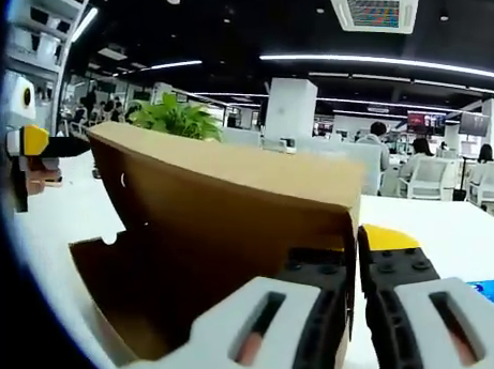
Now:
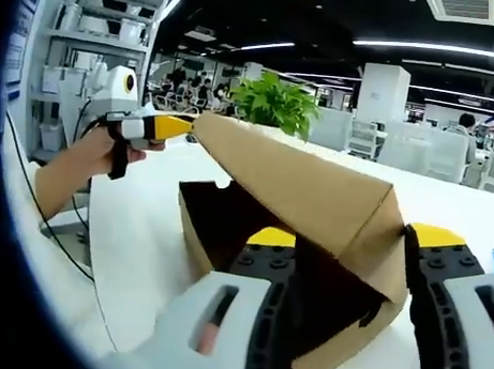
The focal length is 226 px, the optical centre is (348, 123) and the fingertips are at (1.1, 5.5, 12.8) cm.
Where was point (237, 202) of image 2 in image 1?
[141, 255]
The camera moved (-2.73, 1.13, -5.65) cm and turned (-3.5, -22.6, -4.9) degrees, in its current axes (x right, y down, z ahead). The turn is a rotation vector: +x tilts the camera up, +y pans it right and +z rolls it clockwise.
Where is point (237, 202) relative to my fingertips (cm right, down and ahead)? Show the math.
In image 1: (141, 255)
Lens distortion: too large to triangulate
Depth ~ 25.6 cm
Right of the camera ~ -14.4 cm
Down from the camera ~ 10.4 cm
Offset = (right, down, depth) - fingertips = (-14.4, 10.4, 25.6) - (1.1, 5.5, 12.8) = (-15.5, 4.9, 12.8) cm
Would closing now pinch that exact spot? no
